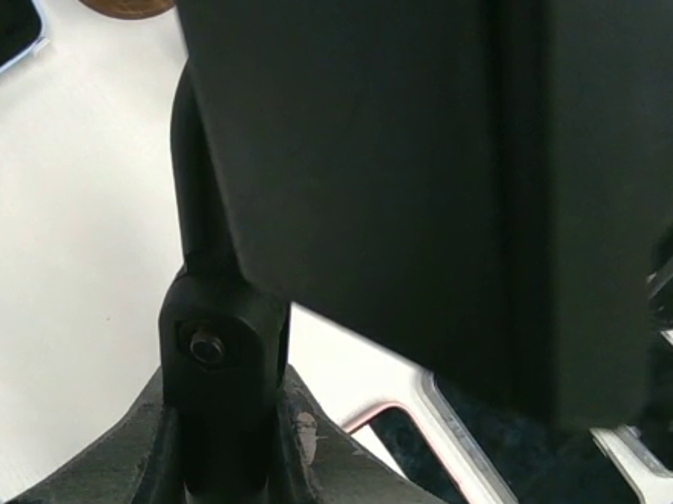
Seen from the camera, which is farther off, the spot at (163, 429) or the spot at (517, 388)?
The spot at (163, 429).
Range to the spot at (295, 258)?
8.3cm.
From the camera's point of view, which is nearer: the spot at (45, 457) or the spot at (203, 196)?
The spot at (203, 196).
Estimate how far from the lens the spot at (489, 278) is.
6.6cm.
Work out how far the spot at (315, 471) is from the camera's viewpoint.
8.5cm.
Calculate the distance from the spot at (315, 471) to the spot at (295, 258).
2.8cm.
